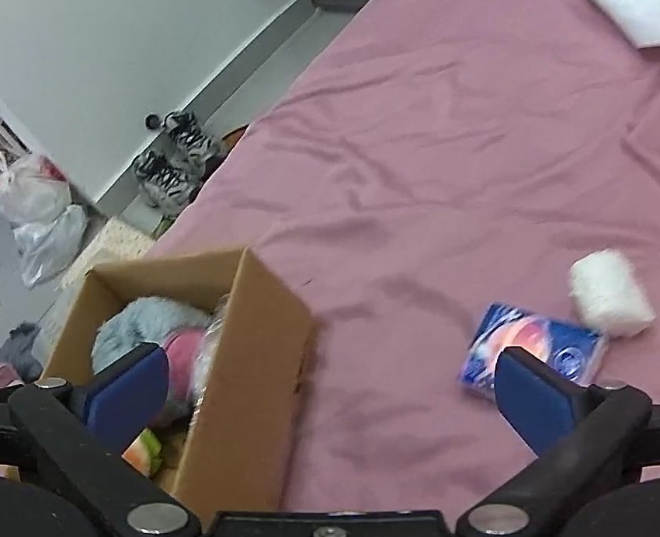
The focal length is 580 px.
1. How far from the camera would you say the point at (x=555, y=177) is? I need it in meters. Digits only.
0.388
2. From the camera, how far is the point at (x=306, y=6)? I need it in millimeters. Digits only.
1687
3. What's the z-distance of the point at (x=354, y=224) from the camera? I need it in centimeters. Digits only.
44.6
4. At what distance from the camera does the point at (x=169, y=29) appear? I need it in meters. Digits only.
1.420
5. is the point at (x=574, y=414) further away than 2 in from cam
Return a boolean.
True
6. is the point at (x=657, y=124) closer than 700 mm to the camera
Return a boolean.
True
